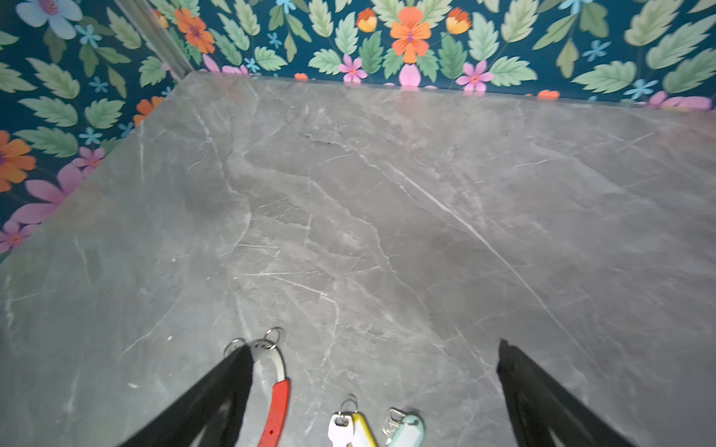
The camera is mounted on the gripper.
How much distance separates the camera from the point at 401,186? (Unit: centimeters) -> 37.5 cm.
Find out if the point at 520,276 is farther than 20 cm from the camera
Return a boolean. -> True
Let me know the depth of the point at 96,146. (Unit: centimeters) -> 54.4 cm.
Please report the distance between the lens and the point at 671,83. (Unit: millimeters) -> 385 mm.
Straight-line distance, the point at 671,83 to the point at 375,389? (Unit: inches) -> 23.3 in.
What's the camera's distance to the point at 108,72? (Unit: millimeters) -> 541 mm.
